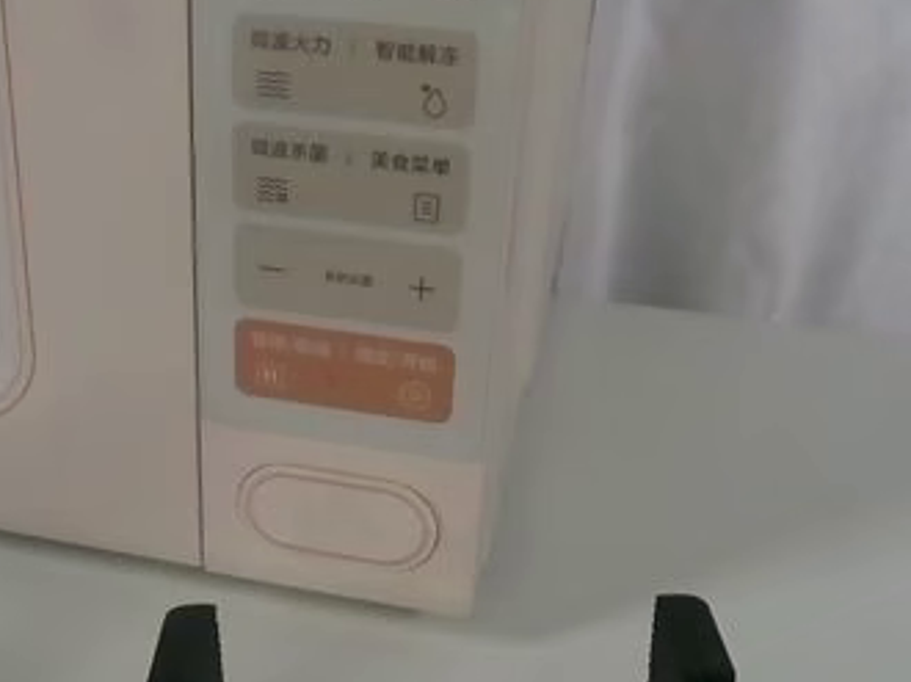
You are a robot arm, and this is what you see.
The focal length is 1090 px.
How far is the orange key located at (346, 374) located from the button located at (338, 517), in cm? ~4.6 cm
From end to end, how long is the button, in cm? ~5.7 cm
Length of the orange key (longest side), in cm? ~5.9 cm
